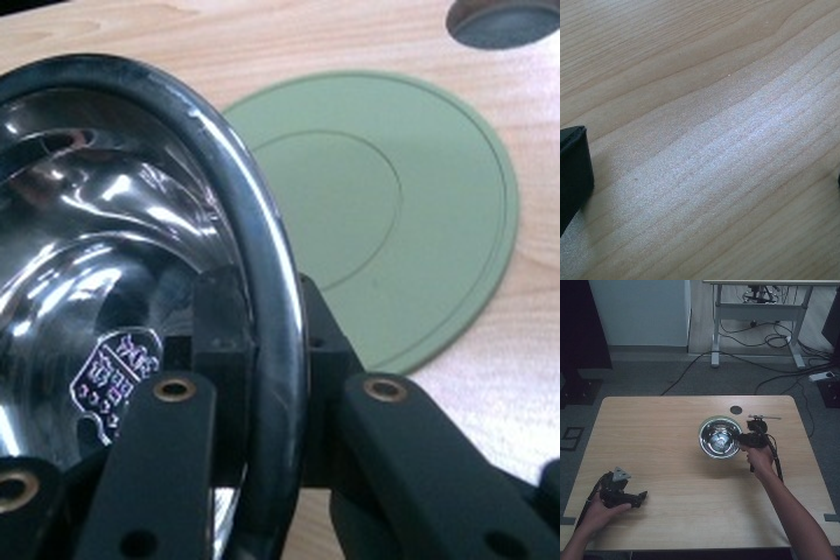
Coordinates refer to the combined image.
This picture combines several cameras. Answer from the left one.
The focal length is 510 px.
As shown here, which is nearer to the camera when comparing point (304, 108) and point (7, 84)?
point (7, 84)

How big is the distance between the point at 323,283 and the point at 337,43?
0.14 metres

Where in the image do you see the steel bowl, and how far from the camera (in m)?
(36,339), 0.164 m

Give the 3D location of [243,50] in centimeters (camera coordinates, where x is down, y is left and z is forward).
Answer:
(-12.9, 2.1, 28.3)

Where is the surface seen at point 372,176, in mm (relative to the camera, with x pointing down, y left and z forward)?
(-42, -36, 212)

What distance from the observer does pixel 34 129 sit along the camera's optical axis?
13.8 centimetres

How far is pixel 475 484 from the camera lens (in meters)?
0.06

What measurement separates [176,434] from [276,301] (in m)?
0.03

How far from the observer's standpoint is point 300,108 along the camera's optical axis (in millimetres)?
243

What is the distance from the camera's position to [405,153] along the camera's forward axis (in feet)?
0.70

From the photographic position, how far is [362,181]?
0.696 ft

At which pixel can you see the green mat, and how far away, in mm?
[411,220], 197 mm

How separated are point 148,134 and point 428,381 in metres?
0.12

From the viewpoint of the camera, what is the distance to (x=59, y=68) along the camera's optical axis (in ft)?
0.38

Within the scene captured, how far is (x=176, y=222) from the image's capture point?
0.15 metres

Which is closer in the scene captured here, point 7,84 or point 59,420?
point 7,84

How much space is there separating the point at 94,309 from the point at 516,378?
5.28 inches

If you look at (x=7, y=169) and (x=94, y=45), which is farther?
(x=94, y=45)

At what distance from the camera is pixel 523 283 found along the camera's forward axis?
0.587ft
